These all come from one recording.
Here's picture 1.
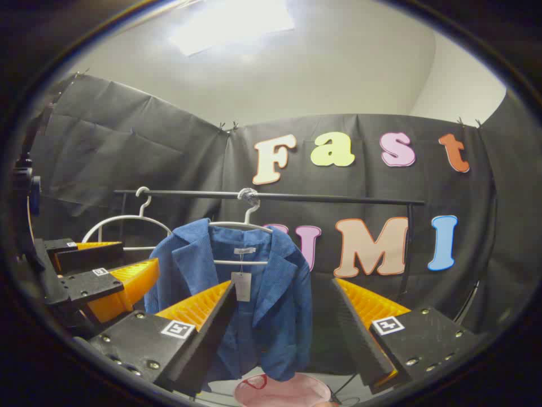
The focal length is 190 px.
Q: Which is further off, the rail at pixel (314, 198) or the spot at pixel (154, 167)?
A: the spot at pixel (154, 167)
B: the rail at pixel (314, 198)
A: A
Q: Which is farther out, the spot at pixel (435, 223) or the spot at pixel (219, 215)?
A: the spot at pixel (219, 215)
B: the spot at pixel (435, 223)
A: A
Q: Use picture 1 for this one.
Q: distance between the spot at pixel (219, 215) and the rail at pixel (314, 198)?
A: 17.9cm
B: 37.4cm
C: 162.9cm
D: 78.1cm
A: D
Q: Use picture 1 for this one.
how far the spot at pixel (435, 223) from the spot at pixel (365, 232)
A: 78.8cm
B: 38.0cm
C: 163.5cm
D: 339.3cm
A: B
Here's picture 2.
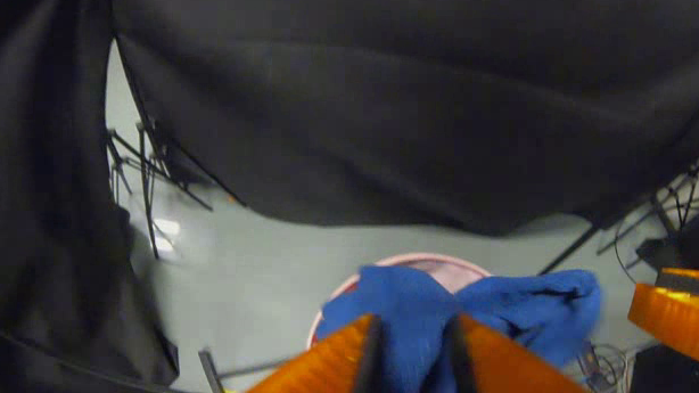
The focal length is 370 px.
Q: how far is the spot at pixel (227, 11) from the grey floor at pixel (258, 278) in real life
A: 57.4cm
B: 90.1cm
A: B
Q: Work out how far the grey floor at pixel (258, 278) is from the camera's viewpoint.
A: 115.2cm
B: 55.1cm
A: A
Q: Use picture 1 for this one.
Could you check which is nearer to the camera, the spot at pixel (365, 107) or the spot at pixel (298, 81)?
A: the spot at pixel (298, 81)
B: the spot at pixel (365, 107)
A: B
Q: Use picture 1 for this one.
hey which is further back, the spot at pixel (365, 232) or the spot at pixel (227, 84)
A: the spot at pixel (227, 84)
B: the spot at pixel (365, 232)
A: A
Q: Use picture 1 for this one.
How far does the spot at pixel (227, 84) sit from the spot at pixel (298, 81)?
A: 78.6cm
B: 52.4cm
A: A
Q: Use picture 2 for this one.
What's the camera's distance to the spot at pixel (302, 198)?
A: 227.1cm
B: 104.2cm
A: B
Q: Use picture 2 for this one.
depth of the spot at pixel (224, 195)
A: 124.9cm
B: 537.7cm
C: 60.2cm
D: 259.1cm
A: A
